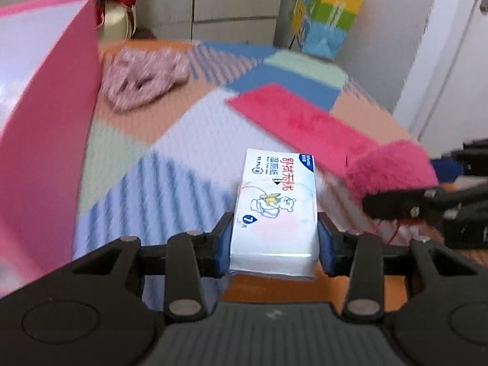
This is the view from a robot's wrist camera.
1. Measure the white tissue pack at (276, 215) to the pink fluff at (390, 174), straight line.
79mm
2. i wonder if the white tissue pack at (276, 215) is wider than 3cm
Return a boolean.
True
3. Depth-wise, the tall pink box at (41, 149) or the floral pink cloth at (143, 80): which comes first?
The tall pink box
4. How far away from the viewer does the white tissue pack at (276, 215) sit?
147mm
